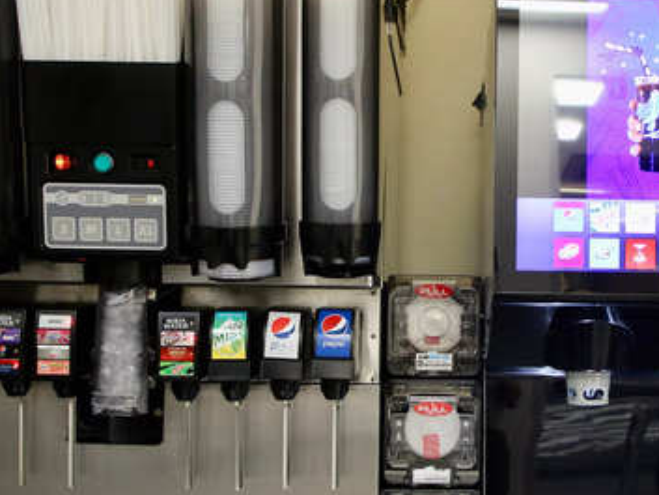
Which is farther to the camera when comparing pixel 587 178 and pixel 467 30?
pixel 467 30

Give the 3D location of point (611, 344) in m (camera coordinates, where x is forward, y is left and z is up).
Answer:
(1.41, -0.48, -0.17)

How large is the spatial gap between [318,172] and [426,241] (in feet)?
2.12

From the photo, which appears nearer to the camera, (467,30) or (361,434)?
(361,434)

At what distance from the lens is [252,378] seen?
1419 mm

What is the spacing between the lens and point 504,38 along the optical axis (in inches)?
50.3

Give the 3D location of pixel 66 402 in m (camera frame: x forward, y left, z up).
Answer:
(1.51, 0.44, -0.26)

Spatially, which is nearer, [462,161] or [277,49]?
[277,49]

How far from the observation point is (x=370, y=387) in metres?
1.46

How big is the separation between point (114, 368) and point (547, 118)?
80 centimetres

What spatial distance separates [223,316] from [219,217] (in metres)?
0.18

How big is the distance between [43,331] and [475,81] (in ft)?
3.46

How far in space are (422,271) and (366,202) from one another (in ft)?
2.03

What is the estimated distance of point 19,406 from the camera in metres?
1.51

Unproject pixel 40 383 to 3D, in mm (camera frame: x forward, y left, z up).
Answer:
(1519, 484, -233)

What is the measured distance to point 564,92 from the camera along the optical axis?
126 cm

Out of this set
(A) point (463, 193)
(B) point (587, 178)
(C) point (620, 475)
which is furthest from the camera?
(A) point (463, 193)

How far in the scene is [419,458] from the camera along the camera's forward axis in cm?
146

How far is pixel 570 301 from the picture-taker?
4.10 ft

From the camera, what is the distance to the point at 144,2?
1.39 m

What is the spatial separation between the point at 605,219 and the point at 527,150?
0.52 ft

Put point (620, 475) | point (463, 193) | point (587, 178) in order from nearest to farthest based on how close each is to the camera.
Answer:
point (587, 178), point (620, 475), point (463, 193)

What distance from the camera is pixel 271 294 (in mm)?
1489
